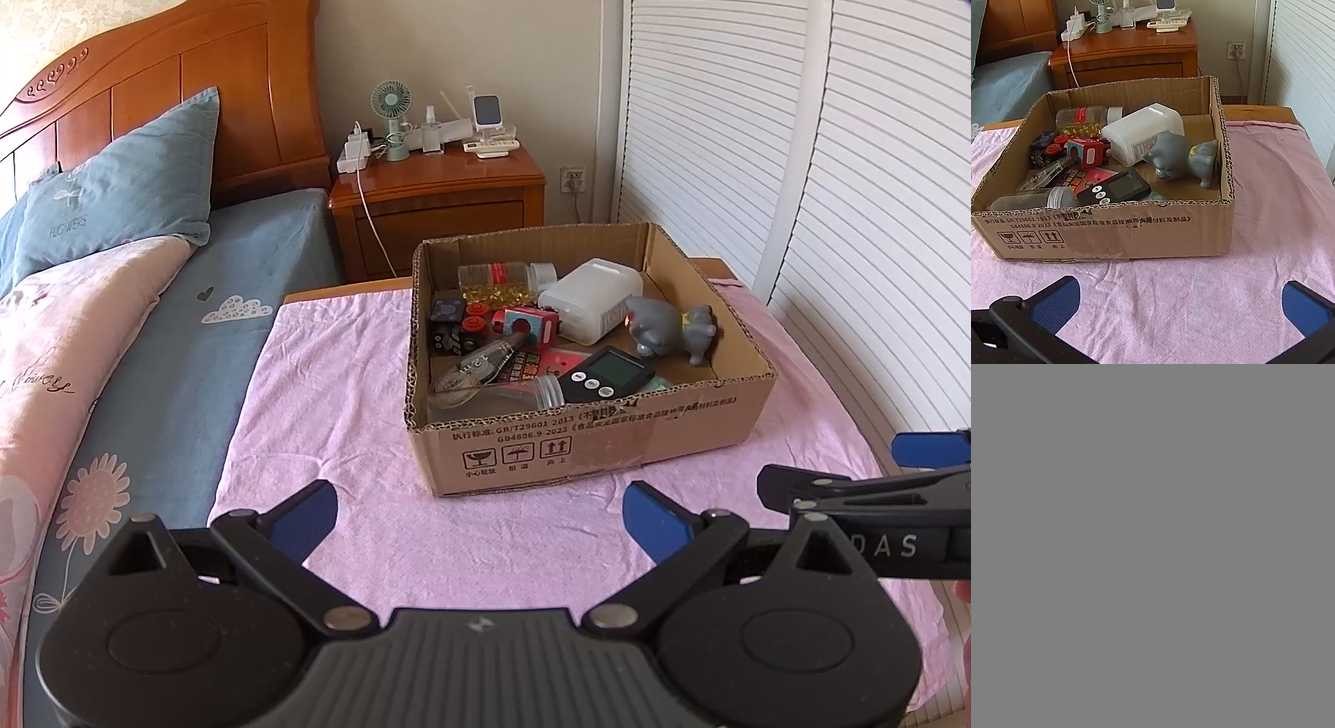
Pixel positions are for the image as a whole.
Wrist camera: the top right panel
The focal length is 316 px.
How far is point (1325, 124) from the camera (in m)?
0.789
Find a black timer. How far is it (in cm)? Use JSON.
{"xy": [1117, 188], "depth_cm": 31.1}
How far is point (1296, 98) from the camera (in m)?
0.986
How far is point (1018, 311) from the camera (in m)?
0.078
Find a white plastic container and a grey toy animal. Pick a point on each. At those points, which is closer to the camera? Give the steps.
White plastic container: at (1144, 131), depth ≈ 35.2 cm
Grey toy animal: at (1185, 161), depth ≈ 31.9 cm
Comparison: 31.9 < 35.2
Closer: grey toy animal
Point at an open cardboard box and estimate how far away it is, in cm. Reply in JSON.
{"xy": [1117, 235], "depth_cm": 26.9}
